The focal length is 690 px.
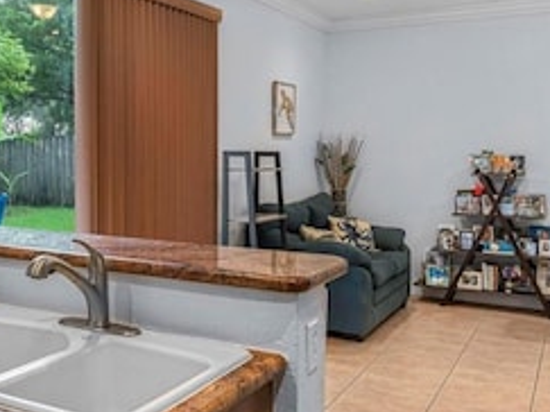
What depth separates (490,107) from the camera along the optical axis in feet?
21.1

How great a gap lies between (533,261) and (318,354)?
16.0 feet

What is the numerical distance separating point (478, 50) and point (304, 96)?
1533 millimetres

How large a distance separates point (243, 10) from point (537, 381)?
2.93 meters

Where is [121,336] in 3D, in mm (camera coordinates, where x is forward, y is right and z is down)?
(1662, -375, 312)

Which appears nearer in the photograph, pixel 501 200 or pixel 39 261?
pixel 39 261

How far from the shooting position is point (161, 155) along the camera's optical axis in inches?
155

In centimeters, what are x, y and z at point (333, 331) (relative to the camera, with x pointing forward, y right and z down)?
(509, 35, 84)

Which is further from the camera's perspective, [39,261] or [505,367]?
[505,367]

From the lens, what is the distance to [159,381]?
162 cm

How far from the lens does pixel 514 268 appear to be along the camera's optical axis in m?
6.28

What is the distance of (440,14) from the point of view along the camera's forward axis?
21.1 feet

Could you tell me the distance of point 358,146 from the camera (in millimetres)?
6805

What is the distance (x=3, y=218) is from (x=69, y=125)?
0.72m

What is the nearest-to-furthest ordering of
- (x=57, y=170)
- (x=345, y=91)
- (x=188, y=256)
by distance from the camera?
(x=188, y=256) → (x=57, y=170) → (x=345, y=91)

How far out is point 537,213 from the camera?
6317 mm

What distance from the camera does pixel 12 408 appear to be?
1.22 metres

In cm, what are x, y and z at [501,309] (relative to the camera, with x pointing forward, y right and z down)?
(635, 176, 80)

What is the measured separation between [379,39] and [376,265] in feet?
8.18

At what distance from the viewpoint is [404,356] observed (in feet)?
15.6

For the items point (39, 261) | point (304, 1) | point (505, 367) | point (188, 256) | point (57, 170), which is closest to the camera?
point (39, 261)

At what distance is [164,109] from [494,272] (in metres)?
3.53

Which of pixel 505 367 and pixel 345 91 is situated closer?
pixel 505 367
